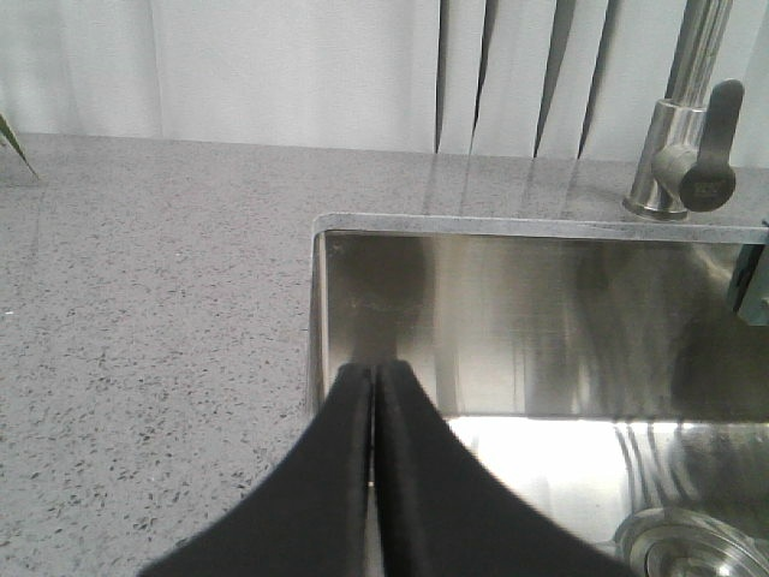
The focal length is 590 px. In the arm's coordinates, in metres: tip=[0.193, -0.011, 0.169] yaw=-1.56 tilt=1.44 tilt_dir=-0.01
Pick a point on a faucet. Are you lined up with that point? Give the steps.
Faucet: pixel (685, 174)
Going straight down, the gripper lands: below the picture
Gap right in the picture ≈ 0.243 m
Gap up in the picture ≈ 0.319 m
Picture right, in the arm's axes = (cos(yaw), sin(yaw)) = (cos(-1.56), sin(-1.56)) = (0.011, -1.000)
Picture up, in the arm's axes = (-sin(yaw), cos(yaw)) = (1.000, 0.011)
Move = gap right × picture right + gap up × picture up = 0.243 × (0.011, -1.000) + 0.319 × (1.000, 0.011) = (0.322, -0.239) m
Goal = tip + move = (0.193, -0.011) + (0.322, -0.239) = (0.515, -0.250) m
Distance to move = √(0.322² + (-0.239)²) = 0.401 m
Lined up (within 0.02 m)? 0.401 ≥ 0.02, so no
